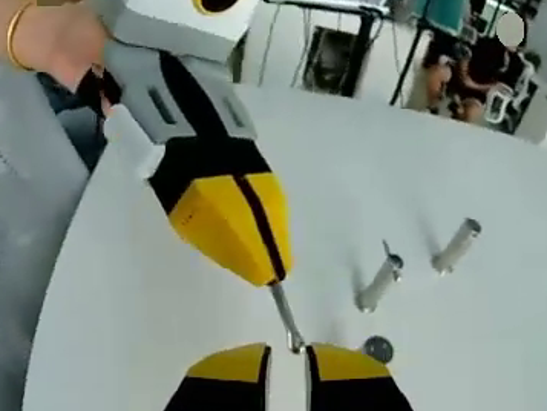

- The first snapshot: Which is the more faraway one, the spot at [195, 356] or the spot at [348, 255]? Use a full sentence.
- Depth comparison of the spot at [195, 356] and the spot at [348, 255]: the farther is the spot at [348, 255].
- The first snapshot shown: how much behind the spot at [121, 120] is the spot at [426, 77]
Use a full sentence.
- With the spot at [121, 120] set to zero depth, the spot at [426, 77] sits at 1.826 m.
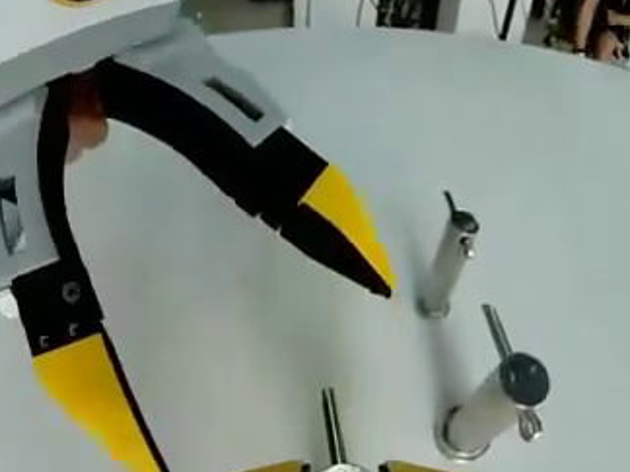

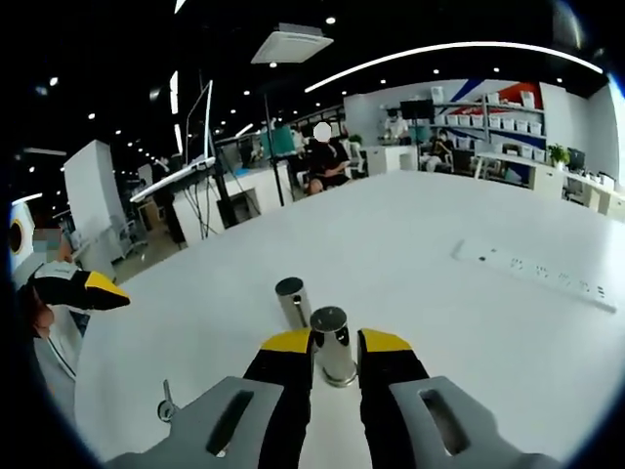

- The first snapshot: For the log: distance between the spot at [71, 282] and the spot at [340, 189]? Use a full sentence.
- The spot at [340, 189] lies at a distance from the spot at [71, 282] of about 0.296 m.
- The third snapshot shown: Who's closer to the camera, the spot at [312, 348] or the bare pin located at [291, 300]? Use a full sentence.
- In the comparison between the spot at [312, 348] and the bare pin located at [291, 300], the closer to the camera is the spot at [312, 348].
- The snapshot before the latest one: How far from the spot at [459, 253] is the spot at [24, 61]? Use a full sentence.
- The spot at [24, 61] and the spot at [459, 253] are 0.170 m apart.
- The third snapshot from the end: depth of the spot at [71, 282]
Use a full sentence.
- The depth at the spot at [71, 282] is 0.224 m.
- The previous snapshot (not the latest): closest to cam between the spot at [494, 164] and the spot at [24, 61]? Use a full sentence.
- The nearer to the camera, of the spot at [494, 164] and the spot at [24, 61], is the spot at [24, 61].
